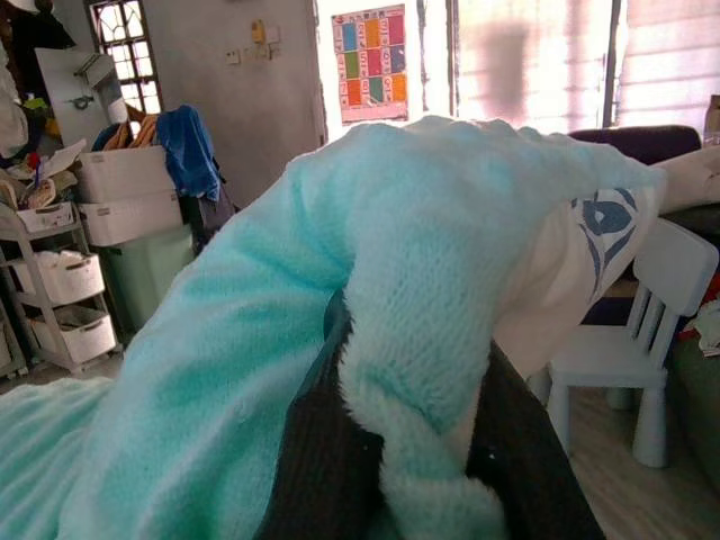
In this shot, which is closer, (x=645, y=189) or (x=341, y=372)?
(x=341, y=372)

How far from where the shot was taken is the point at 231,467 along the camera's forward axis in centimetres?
7.6

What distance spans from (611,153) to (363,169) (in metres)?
0.134

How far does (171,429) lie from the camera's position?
0.081 metres

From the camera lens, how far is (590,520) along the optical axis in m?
0.062

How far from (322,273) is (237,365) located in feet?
0.097

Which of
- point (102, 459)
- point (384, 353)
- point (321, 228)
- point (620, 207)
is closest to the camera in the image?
point (384, 353)

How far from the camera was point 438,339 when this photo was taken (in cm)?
6.1

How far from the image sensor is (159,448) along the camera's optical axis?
0.079 metres

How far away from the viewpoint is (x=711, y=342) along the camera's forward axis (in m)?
0.942

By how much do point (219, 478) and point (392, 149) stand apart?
7.3 cm

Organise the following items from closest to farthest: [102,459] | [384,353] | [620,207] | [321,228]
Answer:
[384,353] < [102,459] < [321,228] < [620,207]

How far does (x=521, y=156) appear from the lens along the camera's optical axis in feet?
0.448

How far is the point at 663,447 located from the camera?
104.8 centimetres

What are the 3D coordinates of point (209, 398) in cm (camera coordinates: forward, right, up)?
(8.5, -2.8, -2.5)

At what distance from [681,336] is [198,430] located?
1225 mm

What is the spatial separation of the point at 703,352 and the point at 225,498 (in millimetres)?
1161

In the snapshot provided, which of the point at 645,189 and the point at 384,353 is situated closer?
the point at 384,353

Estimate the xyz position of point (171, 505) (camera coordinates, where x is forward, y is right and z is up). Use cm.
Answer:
(7.2, -3.0, -3.9)

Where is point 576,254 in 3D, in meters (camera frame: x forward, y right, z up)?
(0.149, 0.072, 0.003)

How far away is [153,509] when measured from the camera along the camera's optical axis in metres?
0.073

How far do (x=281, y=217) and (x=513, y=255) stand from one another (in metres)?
0.060

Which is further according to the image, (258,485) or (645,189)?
(645,189)
